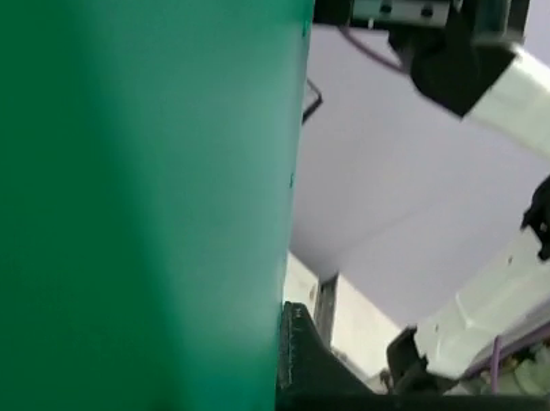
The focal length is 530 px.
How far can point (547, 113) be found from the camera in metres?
0.389

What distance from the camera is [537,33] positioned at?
0.643 m

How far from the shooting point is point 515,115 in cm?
38.6

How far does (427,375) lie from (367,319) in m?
0.275

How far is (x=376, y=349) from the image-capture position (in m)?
0.825

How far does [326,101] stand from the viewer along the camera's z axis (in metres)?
0.825

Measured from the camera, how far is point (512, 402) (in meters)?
0.032

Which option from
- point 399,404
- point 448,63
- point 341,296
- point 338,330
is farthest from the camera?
point 341,296

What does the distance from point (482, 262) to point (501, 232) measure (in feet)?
0.211

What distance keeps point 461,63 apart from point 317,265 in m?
0.642

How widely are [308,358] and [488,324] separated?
19.90 inches

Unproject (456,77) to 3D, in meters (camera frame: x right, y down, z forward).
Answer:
(0.119, -0.083, 0.350)

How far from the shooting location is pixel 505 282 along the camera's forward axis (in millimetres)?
526

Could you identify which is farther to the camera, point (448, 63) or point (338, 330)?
point (338, 330)

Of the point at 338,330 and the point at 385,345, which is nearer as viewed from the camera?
the point at 338,330

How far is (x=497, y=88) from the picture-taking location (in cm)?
36.6

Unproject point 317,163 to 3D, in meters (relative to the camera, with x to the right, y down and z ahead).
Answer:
(0.069, -0.067, 0.871)

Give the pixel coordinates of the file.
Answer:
[65,221]
